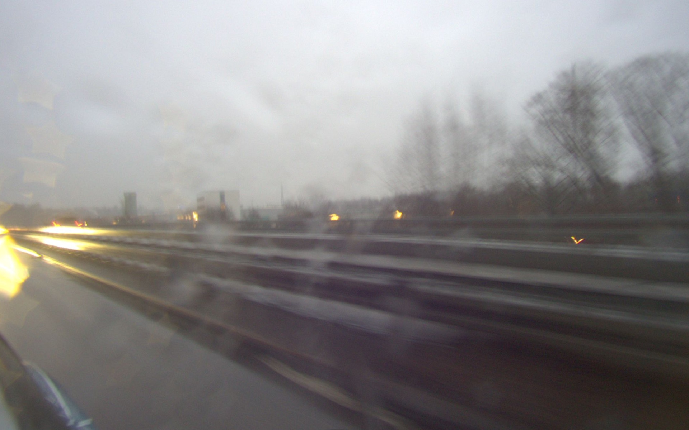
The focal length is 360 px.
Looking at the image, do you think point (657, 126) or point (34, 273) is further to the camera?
point (657, 126)

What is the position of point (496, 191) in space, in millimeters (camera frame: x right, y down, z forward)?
(9245, -1298, 21025)

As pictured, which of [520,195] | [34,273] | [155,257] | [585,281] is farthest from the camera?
[520,195]

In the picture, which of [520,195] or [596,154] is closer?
[520,195]

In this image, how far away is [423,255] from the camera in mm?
3625

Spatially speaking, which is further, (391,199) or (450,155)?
(391,199)

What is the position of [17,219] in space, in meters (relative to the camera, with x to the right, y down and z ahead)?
(-3.09, 0.05, 3.44)

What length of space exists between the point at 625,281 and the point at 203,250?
6886mm

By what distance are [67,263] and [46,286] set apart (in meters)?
5.56

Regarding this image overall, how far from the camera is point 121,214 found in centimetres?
5435

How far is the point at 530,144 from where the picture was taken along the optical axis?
1978 centimetres

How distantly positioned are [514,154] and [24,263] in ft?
76.9

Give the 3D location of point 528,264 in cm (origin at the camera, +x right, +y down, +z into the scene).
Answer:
(157, 41, 297)

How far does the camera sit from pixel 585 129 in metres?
28.4

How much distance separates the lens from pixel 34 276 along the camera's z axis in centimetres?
1022

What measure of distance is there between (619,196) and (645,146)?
4367mm

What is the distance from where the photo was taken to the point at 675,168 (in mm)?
26257

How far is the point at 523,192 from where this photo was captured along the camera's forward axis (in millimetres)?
20251

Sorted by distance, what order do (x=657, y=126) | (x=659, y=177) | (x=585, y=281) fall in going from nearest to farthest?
(x=585, y=281) < (x=657, y=126) < (x=659, y=177)

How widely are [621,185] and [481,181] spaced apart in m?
17.2

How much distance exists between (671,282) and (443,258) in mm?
1623

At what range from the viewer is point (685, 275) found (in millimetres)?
2318

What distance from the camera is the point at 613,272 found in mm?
2593
